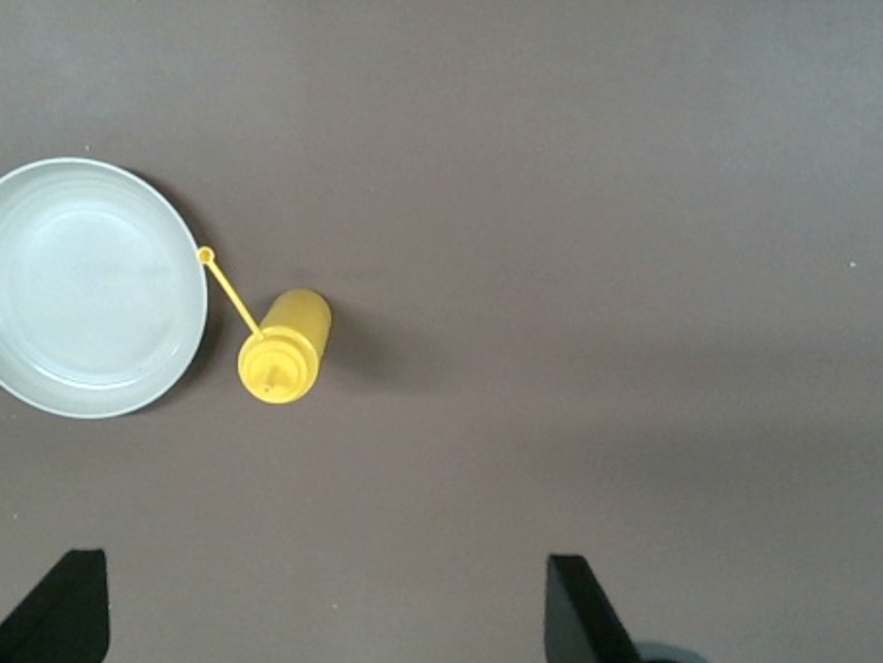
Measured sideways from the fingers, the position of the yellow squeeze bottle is 4.5 cm to the left.
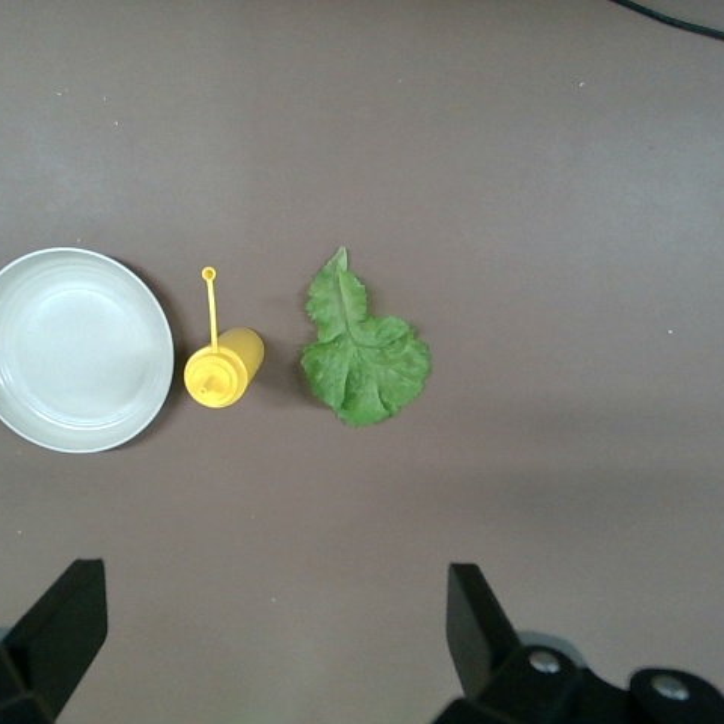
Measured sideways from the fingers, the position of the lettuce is 6.1 cm to the right.
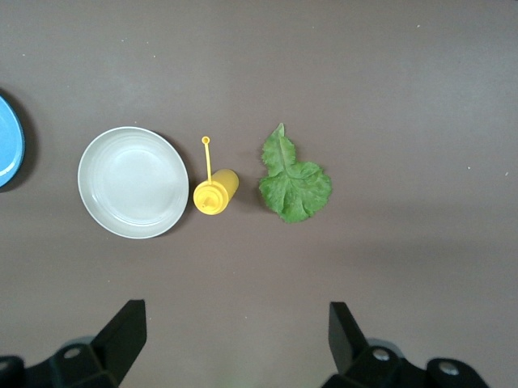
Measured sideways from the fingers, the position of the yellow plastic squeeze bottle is 4.9 cm to the left.
